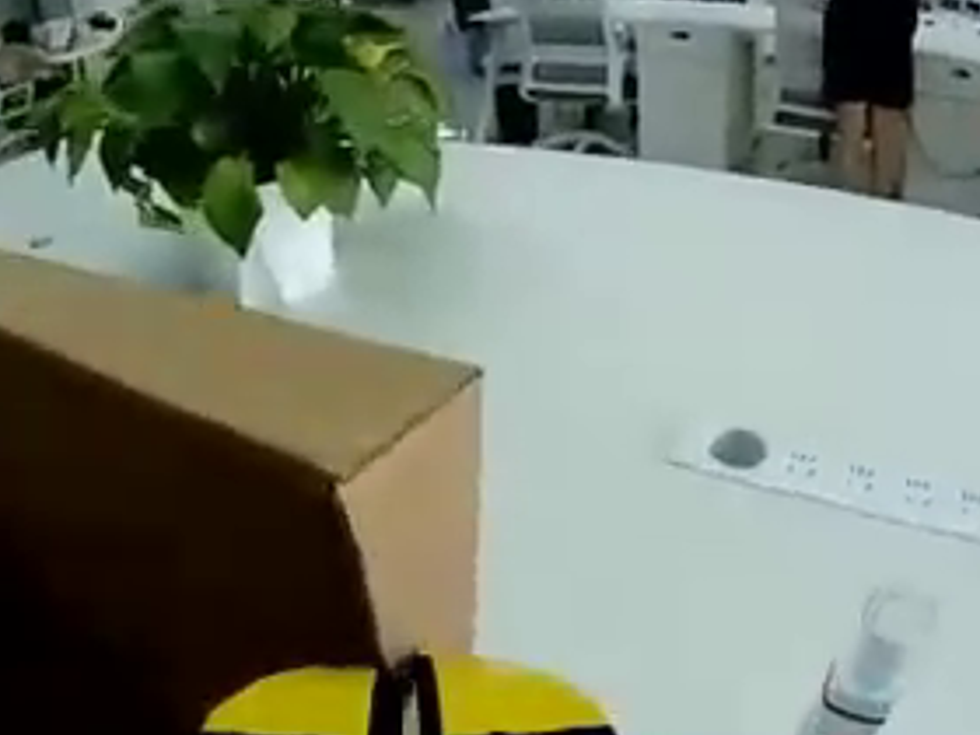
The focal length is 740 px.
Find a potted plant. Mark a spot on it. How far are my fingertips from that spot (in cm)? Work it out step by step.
Where the fingertips would meet: pixel (466, 634), depth ~ 12.8 cm
Potted plant: pixel (250, 117), depth ~ 57.7 cm
Forward = object depth - fingertip depth = 57.7 - 12.8 = 44.9 cm
Right of the fingertips ~ -13.8 cm
Down from the fingertips ~ -23.3 cm
Distance = sqrt(forward**2 + right**2 + down**2) = sqrt(44.9**2 + (-13.8)**2 + (-23.3)**2) = 52.4 cm
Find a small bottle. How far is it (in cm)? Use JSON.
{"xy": [859, 698], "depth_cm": 19.3}
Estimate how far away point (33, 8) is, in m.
5.47
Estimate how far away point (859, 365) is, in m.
0.51
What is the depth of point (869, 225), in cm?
74.0
